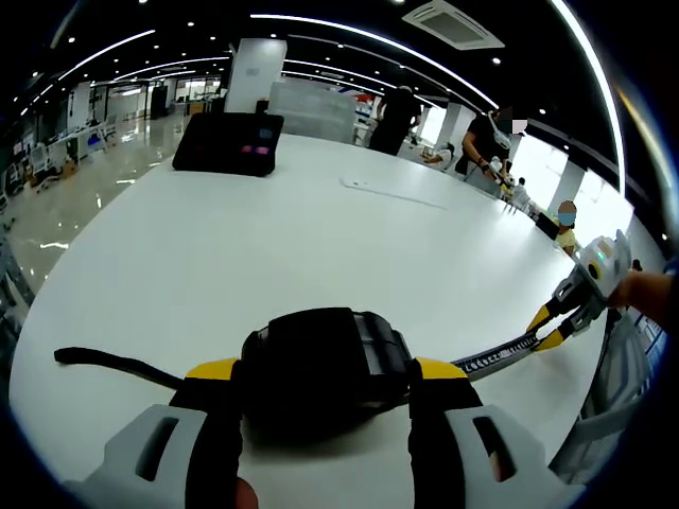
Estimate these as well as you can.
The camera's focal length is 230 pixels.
<question>Depth of the case at (326, 367) from the viewer?
Options: 2 centimetres | 5 centimetres | 3 centimetres | 7 centimetres</question>
<answer>7 centimetres</answer>
<question>How far from the camera would you say the point at (405, 224) is?
Options: 86 centimetres | 41 centimetres</question>
<answer>41 centimetres</answer>
<question>Distance to the point at (161, 148) exceeds distance to the point at (412, 316) by how much?
Options: 552 centimetres | 278 centimetres</question>
<answer>278 centimetres</answer>
